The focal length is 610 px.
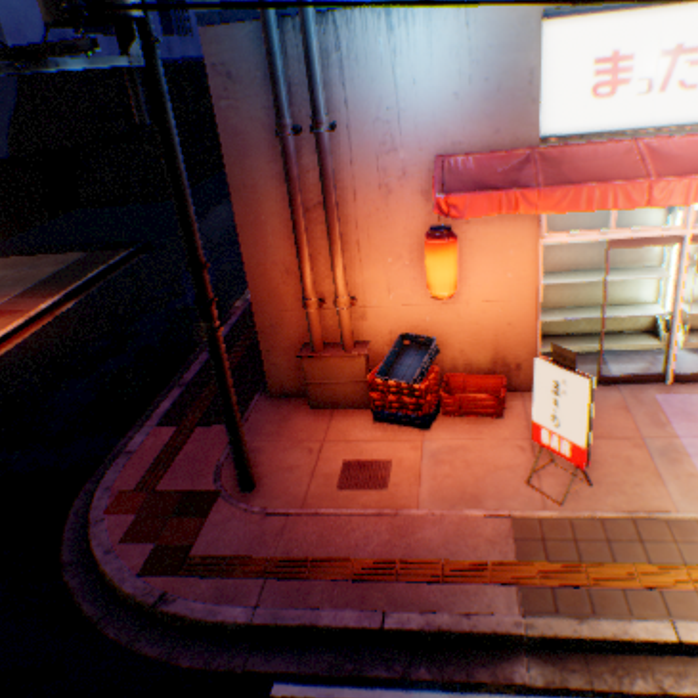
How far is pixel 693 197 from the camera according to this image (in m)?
7.20

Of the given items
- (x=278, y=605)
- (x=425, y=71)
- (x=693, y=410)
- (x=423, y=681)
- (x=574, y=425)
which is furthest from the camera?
(x=693, y=410)

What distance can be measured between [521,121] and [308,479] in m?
5.56

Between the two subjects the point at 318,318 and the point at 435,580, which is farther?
the point at 318,318

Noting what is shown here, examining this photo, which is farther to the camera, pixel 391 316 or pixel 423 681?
pixel 391 316

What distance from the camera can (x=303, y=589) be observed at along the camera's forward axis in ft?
21.8

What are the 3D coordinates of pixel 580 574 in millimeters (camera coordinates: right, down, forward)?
(2439, 2372, 6359)

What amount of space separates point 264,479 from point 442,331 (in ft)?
11.5

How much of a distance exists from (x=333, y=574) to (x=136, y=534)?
2687mm

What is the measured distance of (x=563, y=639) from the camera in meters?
5.76

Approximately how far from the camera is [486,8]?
7.51 meters

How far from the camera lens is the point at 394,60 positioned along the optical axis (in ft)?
26.0

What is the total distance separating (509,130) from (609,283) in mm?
3973

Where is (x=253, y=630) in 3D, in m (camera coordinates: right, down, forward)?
(-0.98, 2.92, 6.37)

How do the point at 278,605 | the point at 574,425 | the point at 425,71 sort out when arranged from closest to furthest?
the point at 278,605, the point at 574,425, the point at 425,71

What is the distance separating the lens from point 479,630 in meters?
5.91

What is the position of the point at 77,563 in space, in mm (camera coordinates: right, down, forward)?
(-3369, 2677, 7719)

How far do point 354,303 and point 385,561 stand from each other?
3.97 metres

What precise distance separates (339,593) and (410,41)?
672 cm

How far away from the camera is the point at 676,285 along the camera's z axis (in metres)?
8.84

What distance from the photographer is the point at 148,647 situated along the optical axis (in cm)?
645

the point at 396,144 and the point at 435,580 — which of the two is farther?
the point at 396,144

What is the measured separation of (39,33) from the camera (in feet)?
65.3
